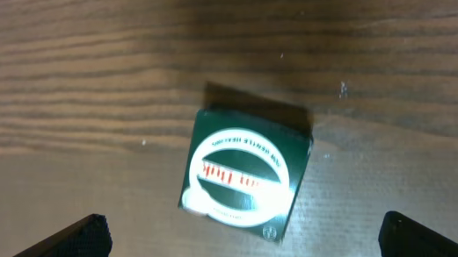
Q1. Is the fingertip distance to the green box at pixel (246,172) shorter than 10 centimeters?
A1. yes

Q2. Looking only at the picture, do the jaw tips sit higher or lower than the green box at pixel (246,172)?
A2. lower

